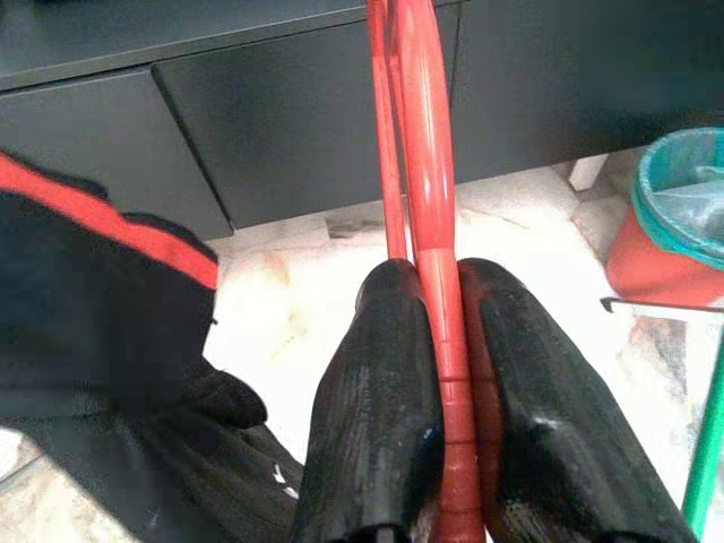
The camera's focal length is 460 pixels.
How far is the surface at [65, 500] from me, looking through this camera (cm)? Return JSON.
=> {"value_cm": 80.9}
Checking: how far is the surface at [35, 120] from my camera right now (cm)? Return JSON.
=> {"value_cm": 55.2}
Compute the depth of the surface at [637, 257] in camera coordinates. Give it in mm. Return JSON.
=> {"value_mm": 824}
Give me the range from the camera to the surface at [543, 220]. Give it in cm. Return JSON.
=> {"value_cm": 105.1}
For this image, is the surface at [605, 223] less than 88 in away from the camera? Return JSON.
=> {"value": true}
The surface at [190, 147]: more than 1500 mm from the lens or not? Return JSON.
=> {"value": false}
